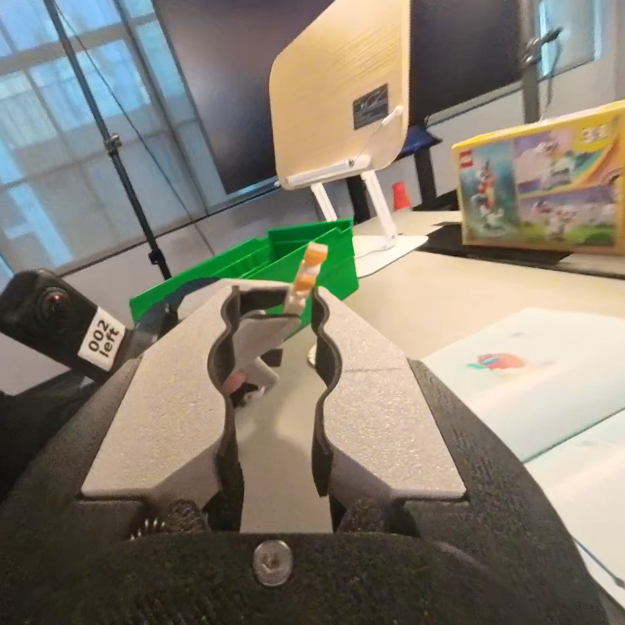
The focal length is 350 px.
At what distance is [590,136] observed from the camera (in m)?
0.374

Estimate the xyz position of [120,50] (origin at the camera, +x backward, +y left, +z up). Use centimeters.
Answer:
(-239.2, 137.5, 184.7)

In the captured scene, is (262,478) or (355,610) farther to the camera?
(262,478)

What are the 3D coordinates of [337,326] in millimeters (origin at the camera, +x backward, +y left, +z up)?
(-110, -7, -5)

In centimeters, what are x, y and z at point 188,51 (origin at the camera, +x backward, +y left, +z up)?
(-131.5, 48.2, 98.8)

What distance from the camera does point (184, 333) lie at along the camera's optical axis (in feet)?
0.333

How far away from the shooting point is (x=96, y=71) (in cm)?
233.6

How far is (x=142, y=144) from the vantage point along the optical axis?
100.56 inches

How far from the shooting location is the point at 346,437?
0.074 m

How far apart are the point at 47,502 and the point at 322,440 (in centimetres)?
5.2

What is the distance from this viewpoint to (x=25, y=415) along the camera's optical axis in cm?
29.4

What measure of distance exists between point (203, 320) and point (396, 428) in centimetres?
6.5

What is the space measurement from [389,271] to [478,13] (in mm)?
1853

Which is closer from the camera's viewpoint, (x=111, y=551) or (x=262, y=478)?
(x=111, y=551)

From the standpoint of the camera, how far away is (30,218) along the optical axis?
2.401 meters

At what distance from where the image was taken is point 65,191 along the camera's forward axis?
244.7cm

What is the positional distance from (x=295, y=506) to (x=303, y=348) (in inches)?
8.20

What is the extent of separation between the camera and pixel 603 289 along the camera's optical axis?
1.168 feet

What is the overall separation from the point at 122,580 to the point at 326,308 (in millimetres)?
89

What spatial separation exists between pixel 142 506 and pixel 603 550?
19.6 centimetres
